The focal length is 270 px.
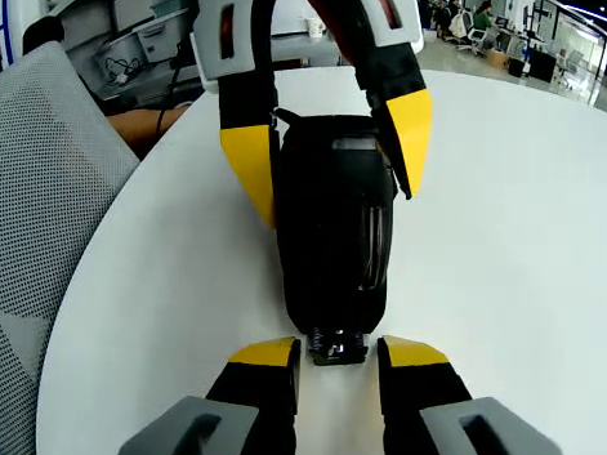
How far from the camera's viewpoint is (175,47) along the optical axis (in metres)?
0.995

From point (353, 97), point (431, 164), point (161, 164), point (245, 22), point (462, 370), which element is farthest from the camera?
point (353, 97)

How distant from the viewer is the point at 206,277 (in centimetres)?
16.3

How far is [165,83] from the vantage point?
899 mm

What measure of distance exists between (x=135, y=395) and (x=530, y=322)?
23.1cm

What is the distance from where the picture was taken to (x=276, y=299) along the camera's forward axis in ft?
0.491

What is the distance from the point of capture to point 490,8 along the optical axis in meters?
3.005

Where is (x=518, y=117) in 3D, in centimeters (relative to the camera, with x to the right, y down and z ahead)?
(30.8, -15.6, 28.1)

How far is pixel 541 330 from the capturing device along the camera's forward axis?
108 mm

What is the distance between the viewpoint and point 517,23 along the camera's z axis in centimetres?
263.0

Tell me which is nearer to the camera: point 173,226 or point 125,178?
point 173,226

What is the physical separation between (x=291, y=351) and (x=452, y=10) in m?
6.122

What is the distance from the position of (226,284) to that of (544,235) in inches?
9.19

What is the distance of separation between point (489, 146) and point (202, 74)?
277 millimetres

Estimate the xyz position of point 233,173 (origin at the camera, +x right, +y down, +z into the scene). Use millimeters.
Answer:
(-62, -47, 234)

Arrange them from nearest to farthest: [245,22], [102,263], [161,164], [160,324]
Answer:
[245,22] < [160,324] < [102,263] < [161,164]

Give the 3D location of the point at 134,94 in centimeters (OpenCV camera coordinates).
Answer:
(-76.7, -56.3, 94.0)

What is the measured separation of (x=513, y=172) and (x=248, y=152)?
24.4cm

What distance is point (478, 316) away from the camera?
0.125 m

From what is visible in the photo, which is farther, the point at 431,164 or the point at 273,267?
the point at 431,164

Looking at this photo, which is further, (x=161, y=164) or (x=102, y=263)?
(x=161, y=164)

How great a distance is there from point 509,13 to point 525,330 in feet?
19.647

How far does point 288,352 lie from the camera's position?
0.313 ft
